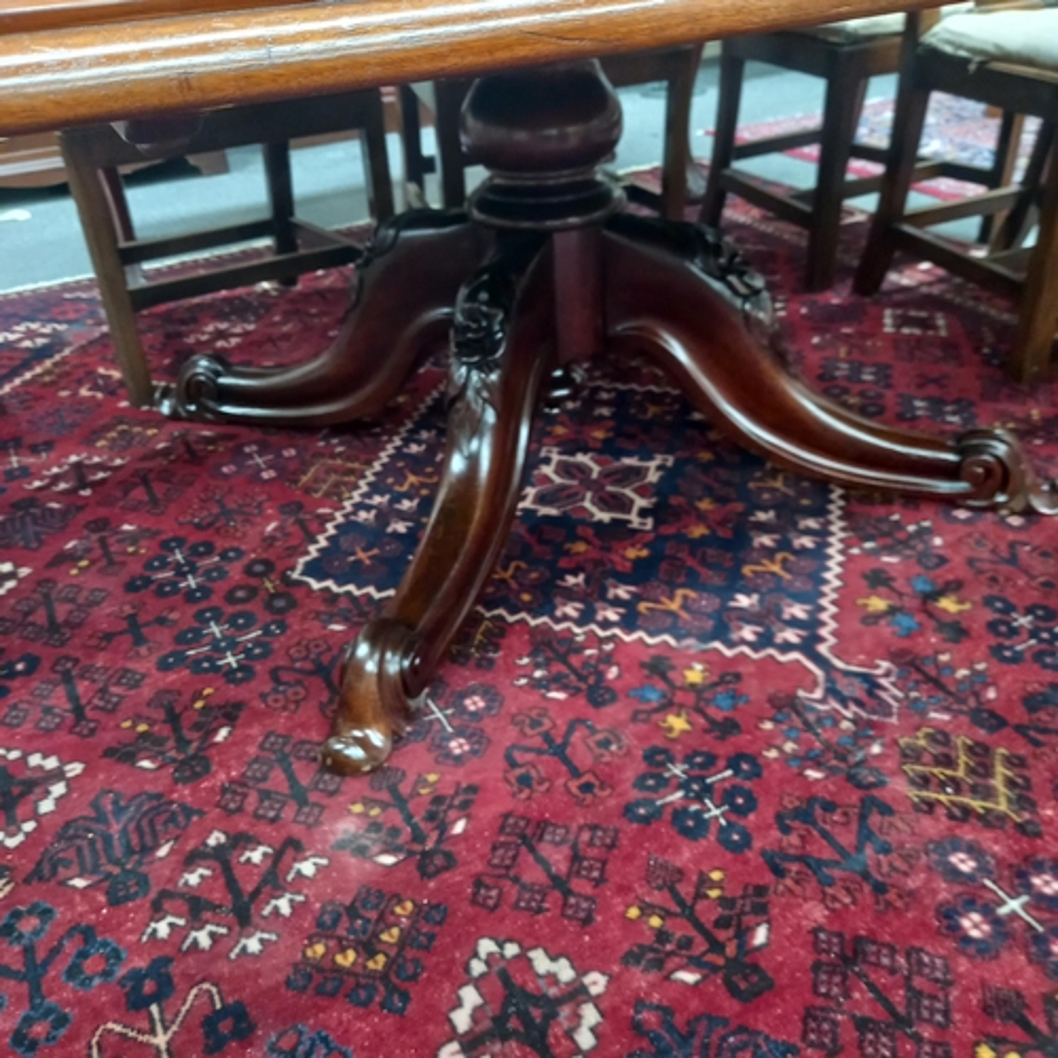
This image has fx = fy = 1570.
**Quick one: the chair leg at (108, 269) or the point at (30, 758), which is farther out from the camera?**
The chair leg at (108, 269)

**Quick one: the carved cabriole leg at (458, 506) or the point at (881, 356), which is farther out from the camera?**
The point at (881, 356)

**how far away is the point at (538, 318) from the camera in this shot**
About 1.79 meters

**Along the viewing direction, how far away is the point at (517, 625)?**
About 1.71 meters

**Find the real distance, not the image one, between the chair leg at (108, 269) and the carved cabriole leg at (458, 506).**
About 0.71 meters

